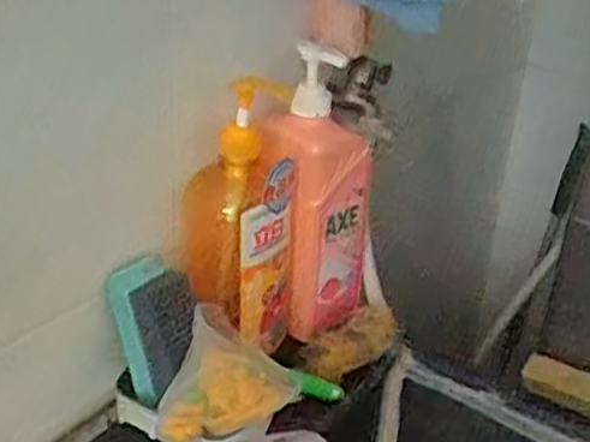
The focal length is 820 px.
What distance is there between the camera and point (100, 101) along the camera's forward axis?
29.79 inches

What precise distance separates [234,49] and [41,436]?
359mm

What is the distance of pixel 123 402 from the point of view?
698 millimetres

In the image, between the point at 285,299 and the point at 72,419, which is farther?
the point at 285,299

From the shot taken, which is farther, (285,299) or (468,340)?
(468,340)

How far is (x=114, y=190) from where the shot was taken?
80.1 cm

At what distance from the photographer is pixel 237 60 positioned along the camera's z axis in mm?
732

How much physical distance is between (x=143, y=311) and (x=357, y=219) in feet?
0.76

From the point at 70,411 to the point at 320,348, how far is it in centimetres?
22.8

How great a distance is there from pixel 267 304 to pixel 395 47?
28.8cm

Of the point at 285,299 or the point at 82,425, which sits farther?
the point at 285,299

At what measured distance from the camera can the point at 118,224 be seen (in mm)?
814

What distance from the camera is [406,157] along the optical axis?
961mm

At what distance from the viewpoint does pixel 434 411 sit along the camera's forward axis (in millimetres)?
833

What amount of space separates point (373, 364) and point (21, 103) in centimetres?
41.6

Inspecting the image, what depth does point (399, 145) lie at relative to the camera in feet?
3.07

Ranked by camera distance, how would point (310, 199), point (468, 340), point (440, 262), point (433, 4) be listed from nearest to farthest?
point (433, 4), point (310, 199), point (440, 262), point (468, 340)

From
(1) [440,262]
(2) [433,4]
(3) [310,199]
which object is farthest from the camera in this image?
(1) [440,262]

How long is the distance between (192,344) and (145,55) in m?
0.25

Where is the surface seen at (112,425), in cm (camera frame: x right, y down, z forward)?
(-15.4, 17.3, 70.2)

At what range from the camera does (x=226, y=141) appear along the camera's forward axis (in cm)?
70.7

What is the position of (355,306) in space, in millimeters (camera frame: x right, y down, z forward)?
(59, 85, 809)

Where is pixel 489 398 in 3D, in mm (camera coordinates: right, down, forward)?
(187, 170, 782)
